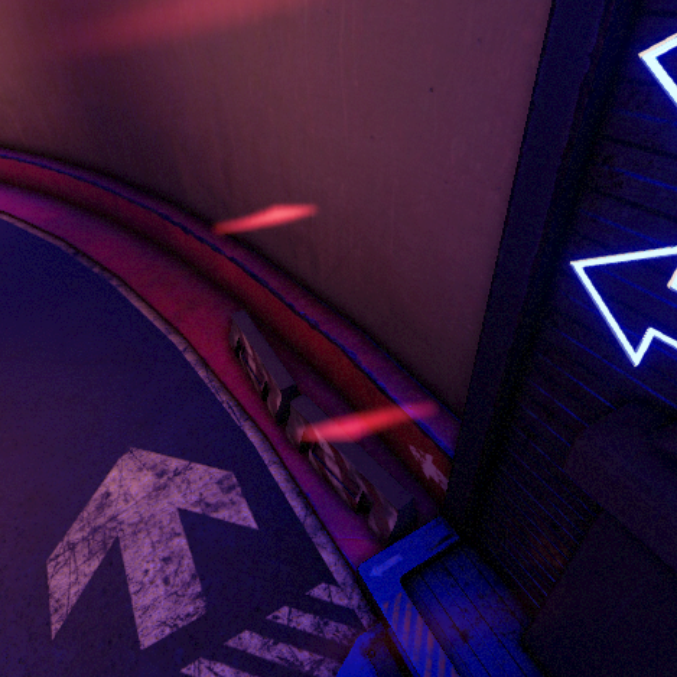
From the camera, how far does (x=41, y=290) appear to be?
12.2 meters

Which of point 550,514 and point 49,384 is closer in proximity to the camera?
point 550,514

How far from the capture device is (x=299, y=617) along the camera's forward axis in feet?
21.0

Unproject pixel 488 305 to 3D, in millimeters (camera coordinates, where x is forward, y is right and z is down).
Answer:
(4419, 1389, -328)

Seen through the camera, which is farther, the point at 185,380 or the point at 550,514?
the point at 185,380

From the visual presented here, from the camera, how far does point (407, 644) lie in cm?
581

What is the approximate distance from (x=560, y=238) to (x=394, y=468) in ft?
17.0

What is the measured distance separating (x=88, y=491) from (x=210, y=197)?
23.0 ft

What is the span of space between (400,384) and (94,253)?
423 inches

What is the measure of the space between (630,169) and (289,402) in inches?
250

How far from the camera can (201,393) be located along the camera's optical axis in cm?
935

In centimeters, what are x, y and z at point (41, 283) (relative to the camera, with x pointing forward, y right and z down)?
(1248, -846, -157)

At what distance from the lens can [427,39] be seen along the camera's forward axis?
467cm

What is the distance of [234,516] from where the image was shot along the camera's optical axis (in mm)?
7441

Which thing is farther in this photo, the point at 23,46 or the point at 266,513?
the point at 23,46

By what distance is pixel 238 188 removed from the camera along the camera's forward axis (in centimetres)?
988

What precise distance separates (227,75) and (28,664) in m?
9.56

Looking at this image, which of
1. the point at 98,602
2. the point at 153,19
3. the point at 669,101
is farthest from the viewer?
the point at 153,19

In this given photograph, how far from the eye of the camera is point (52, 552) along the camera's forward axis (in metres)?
7.02

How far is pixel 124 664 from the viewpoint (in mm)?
5999

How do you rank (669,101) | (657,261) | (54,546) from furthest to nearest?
(54,546) > (657,261) > (669,101)

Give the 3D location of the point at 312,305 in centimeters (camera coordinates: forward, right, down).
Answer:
(915, -55, -69)

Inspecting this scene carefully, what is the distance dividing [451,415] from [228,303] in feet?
21.2
